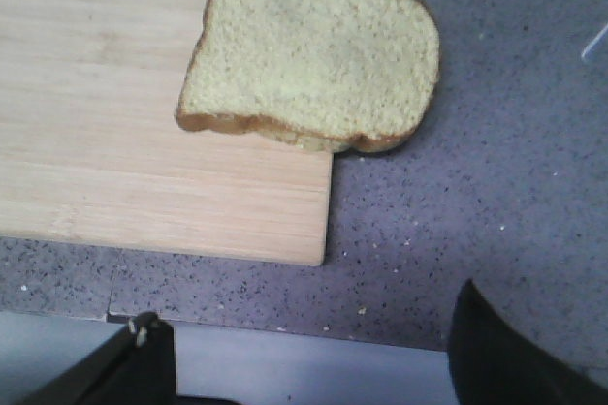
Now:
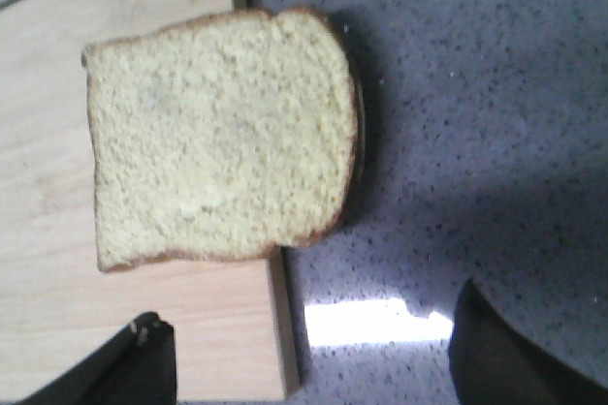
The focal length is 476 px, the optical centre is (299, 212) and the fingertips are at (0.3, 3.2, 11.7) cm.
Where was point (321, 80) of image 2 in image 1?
[419, 43]
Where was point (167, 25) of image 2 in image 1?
out of view
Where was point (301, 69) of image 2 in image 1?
[406, 31]
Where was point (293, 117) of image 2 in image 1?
[394, 57]
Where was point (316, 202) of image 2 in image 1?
[400, 115]
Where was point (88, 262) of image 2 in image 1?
[138, 114]
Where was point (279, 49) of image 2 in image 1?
[394, 14]
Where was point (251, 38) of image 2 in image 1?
[374, 0]
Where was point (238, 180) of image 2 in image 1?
[341, 83]
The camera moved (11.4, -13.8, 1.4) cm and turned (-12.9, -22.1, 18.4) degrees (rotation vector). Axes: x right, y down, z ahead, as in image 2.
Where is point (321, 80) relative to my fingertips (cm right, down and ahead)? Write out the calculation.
Same point in image 1: (419, 43)
Lens distortion: small
Corrected for the turn = (419, 43) rotated by (12.9, 22.1, -18.4) degrees = (572, -214)
Disparity in y = -214 − 80 = -294 px
Pixels from centre = -214 − 212 = -426 px
Depth = (focal length × move down − pixels from centre × move ahead) / disparity = (476 × (-13.8) − (-426) × 1.4) / (-294) = (-6568.8 − (-596.4)) / (-294) = -5972.4 / (-294) = 20.3 cm
Right of the camera = (x − centre x) × depth / focal length = (321 − 299) × 20.3 / 476 = 0.9 cm
Down from the camera = (y − centre y) × depth / focal length = (80 − 212) × 20.3 / 476 = -5.6 cm
Offset = (right, down, depth) − fingertips = (0.9, -5.6, 20.3) − (0.3, 3.2, 11.7) = (0.6, -8.8, 8.6) cm
If I closed now, would that point be between the fingertips? no
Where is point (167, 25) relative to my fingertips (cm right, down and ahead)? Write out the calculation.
Same point in image 1: out of view, so can't triangulate
Depth by eye ≈ 25.6 cm
Right of the camera = (x − centre x) × depth / focal length = (167 − 299) × 25.6 / 476 = -7.1 cm
Down from the camera = (y − centre y) × depth / focal length = (25 − 212) × 25.6 / 476 = -10.1 cm
Offset = (right, down, depth) − fingertips = (-7.1, -10.1, 25.6) − (0.3, 3.2, 11.7) = (-7.4, -13.3, 13.9) cm
If I closed now, would that point be between the fingertips? no
